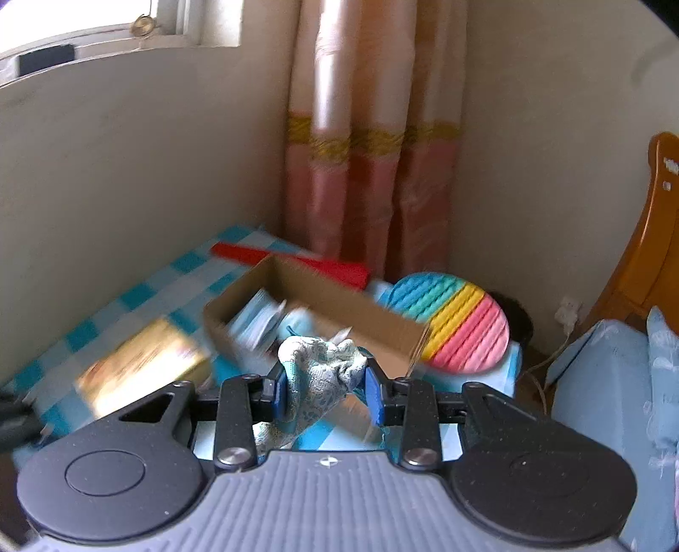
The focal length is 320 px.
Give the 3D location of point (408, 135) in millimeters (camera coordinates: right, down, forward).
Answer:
(182, -367, 661)

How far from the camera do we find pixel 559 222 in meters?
0.830

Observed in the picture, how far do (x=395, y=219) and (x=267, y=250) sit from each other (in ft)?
1.240

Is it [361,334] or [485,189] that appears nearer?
[361,334]

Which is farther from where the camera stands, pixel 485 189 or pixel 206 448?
pixel 485 189

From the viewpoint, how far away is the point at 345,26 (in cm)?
35.8

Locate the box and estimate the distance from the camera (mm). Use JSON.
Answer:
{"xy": [340, 305], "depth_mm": 400}

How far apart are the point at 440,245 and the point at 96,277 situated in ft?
3.337

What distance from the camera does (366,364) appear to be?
12.7 cm

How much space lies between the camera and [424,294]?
1.581 feet

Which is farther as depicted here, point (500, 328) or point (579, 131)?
point (579, 131)

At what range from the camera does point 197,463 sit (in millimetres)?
52

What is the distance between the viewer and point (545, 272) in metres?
0.942

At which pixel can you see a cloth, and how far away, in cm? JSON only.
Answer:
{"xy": [321, 370], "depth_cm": 12.5}

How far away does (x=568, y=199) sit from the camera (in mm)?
777

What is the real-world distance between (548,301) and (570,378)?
0.342m

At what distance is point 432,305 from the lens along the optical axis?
1.524 ft

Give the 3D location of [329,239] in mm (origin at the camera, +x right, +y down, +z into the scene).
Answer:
(-3, -104, 619)

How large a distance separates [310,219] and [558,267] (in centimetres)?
89.8
